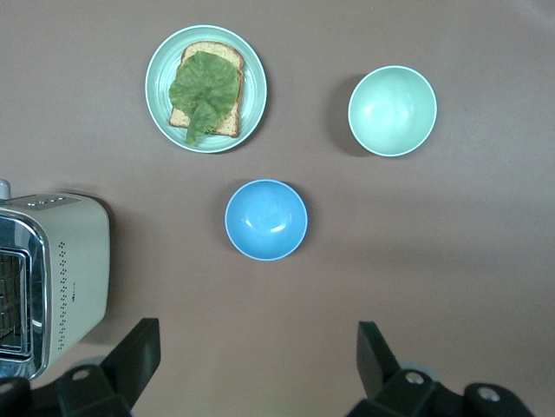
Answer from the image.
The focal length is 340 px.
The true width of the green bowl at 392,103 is 13.5 centimeters.
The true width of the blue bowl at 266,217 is 13.9 centimeters.
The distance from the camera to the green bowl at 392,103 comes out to 55.2 centimeters.
